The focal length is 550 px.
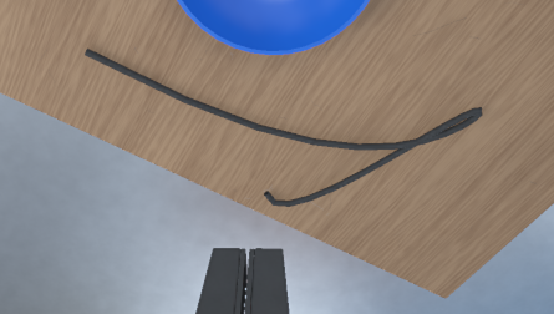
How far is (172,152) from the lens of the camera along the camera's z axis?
1.602 ft

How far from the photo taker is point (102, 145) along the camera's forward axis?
149.0 cm

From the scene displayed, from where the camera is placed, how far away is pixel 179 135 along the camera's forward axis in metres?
0.48

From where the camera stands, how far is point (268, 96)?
0.46 metres

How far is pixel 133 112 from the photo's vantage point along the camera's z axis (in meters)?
0.47

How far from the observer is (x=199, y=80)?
0.45 metres

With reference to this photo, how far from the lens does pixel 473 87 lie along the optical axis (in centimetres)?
46.1

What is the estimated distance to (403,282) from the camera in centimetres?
181.2

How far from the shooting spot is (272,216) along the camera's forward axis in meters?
0.53
